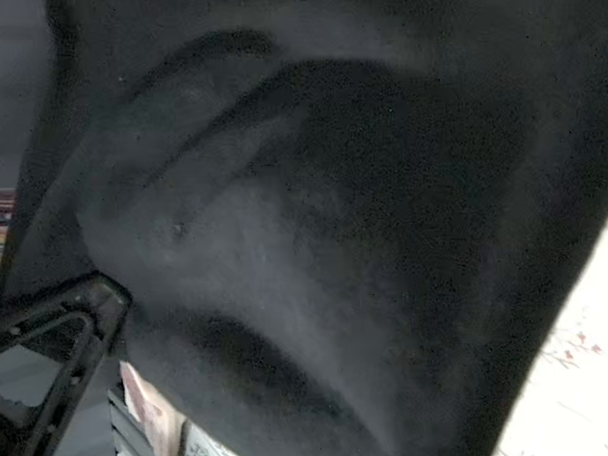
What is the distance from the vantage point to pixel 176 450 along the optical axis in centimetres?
60.2

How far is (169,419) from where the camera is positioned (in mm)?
563

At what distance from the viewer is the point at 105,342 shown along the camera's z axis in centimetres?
24.2

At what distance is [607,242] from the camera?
0.641 feet

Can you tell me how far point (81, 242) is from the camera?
0.797 feet

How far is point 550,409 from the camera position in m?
0.234

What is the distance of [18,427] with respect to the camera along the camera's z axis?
25.8cm

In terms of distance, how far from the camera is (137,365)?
244 millimetres

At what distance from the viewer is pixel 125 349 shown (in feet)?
0.818
